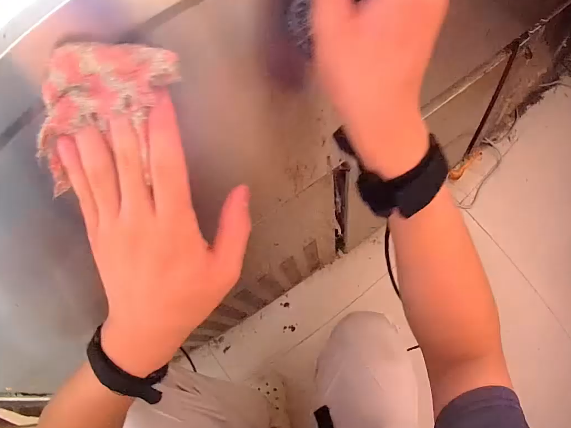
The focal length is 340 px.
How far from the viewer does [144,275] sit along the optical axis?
18.3cm

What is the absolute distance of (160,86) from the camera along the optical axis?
0.153m

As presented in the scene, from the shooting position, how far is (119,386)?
0.215m

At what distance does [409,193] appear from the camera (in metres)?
0.204

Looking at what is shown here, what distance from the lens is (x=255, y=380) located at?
2.403 ft

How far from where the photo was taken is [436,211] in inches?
9.54

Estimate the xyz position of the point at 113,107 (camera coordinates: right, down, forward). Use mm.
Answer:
(-84, -51, 145)

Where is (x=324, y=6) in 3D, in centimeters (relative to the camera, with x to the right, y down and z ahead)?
(2.2, -10.8, 15.5)

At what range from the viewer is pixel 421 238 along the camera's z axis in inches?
9.75

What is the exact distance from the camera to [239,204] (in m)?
0.218

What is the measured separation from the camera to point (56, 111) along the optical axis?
0.136 m

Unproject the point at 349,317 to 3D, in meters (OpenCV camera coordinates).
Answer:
(0.113, 0.182, 0.574)
